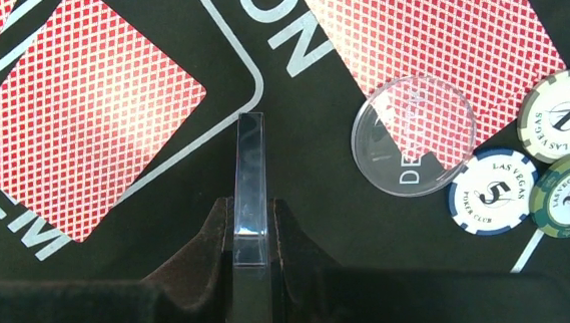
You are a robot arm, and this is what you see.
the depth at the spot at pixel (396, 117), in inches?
7.0 in
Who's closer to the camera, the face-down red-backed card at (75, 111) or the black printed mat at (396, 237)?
the face-down red-backed card
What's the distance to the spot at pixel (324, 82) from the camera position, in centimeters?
17.2 cm
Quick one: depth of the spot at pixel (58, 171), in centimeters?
17.3 cm
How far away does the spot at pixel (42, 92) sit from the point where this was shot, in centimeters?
16.3 cm
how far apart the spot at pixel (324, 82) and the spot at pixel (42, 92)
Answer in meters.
0.110 m
